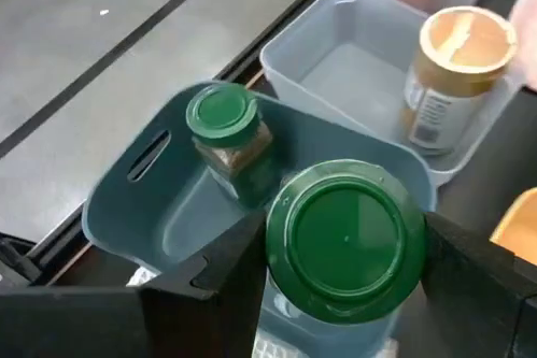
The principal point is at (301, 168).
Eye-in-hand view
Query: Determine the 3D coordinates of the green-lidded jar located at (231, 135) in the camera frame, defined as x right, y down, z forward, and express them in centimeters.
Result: -4.2, -2.0, 21.1
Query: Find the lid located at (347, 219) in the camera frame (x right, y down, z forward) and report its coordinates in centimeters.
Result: 1.2, 1.4, 9.6
